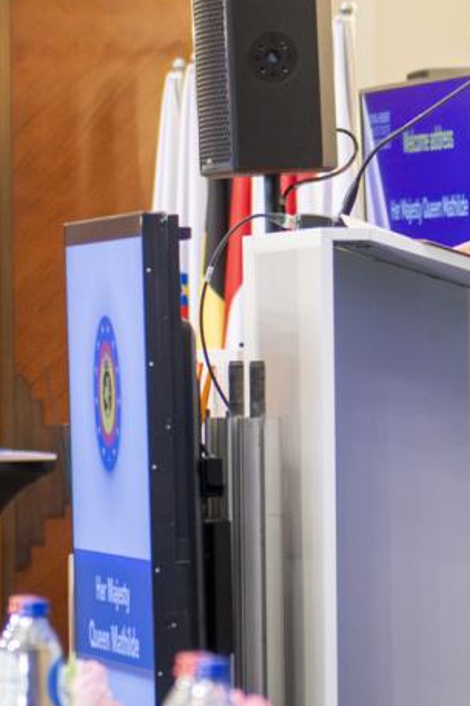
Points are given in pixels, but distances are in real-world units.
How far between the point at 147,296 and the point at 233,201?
5465mm

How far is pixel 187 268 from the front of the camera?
36.2 ft

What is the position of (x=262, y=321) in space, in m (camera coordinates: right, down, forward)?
(0.04, -0.04, 5.65)

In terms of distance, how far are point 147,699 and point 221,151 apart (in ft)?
3.87

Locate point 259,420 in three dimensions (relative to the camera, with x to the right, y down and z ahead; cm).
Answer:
(3, 9, 542)

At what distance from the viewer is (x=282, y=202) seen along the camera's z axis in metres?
6.39

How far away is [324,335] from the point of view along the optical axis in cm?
531

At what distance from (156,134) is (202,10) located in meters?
5.95

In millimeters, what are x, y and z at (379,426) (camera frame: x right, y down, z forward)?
(199, 101, 5659)

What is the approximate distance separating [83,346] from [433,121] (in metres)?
4.02

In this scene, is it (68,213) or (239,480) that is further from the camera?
(68,213)

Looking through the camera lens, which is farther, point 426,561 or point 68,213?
point 68,213

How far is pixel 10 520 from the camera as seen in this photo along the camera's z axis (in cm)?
1203

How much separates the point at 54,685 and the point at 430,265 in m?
1.66

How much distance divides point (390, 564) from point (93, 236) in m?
0.63

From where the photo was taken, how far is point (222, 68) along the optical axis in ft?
20.3

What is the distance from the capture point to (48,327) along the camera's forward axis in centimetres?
1212

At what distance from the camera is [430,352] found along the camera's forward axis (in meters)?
5.82

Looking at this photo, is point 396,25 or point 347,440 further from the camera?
point 396,25

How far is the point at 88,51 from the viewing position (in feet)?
40.2

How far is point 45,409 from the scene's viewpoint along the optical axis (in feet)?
39.7
